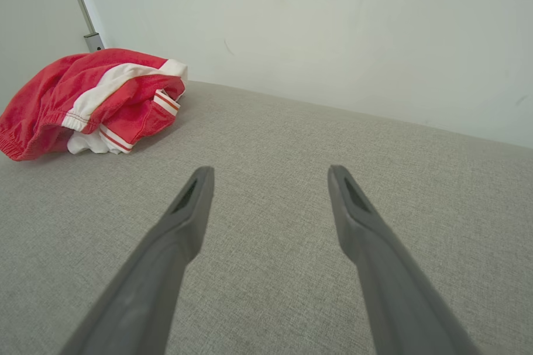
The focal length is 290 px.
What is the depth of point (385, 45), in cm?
47.0
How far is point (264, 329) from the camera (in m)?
0.168
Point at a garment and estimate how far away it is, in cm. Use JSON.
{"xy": [96, 101], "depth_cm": 29.6}
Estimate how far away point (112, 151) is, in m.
0.327
